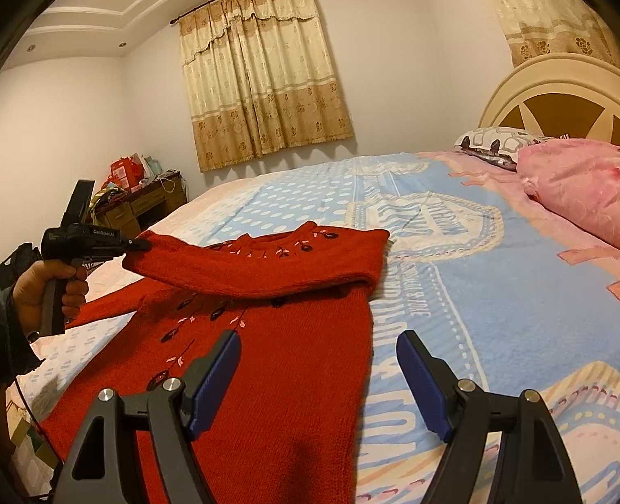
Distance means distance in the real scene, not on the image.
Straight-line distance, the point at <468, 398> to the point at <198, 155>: 2.686 m.
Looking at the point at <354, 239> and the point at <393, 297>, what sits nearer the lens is the point at <393, 297>.
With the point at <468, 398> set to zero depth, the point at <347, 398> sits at 0.084 m.
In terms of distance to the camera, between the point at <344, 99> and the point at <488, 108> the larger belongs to the point at <344, 99>.
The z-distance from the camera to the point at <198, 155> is 2.245 m.
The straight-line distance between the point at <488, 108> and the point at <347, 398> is 1.774 m.
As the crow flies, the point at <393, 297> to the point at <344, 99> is 2.165 m.
